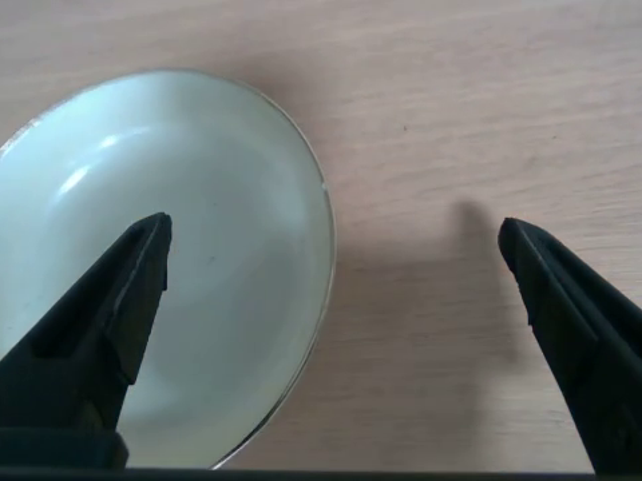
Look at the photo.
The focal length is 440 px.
depth order the surface at (462, 20) vs the surface at (530, 134) - farther: the surface at (462, 20)
the surface at (458, 370) depth estimate: 0.141 m
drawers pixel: not in the image
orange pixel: can't see any orange
